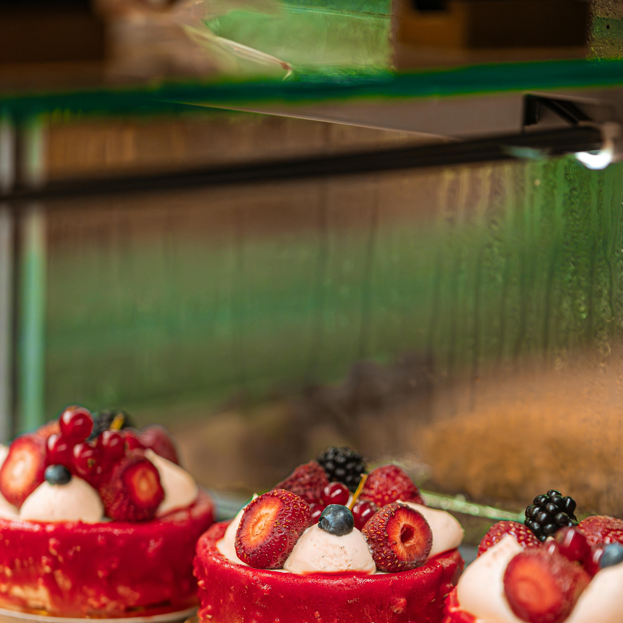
depth at the berry-topped tart at (x=329, y=572): 546 millimeters
the red currant cluster at (x=87, y=447) vs the strawberry slice at (x=543, y=586) farther: The red currant cluster
3D distance between the berry-topped tart at (x=329, y=572) and the round red mousse cake at (x=320, y=611): 13 millimeters
the white cream dollop at (x=612, y=603) vs the round red mousse cake at (x=320, y=611) nearer camera: The white cream dollop
